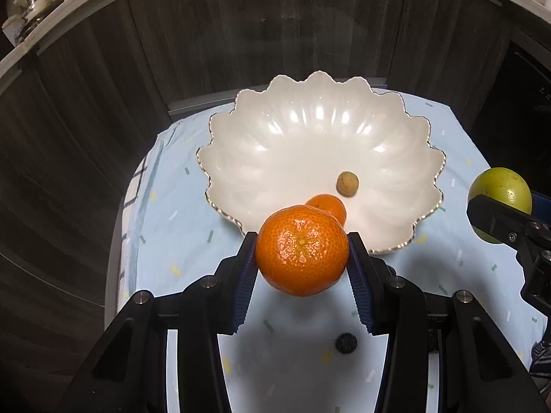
Input: To make the mandarin @ (x=301, y=243) bump the green apple by a sideways shove, should the shove go leftward or rightward, as the camera sees it? Answer in JSON.
Output: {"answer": "rightward"}
Input: If I flick the green apple sideways toward whichever left-or-right border of the image is closest, does it go left or right? Answer in JSON.
Output: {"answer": "right"}
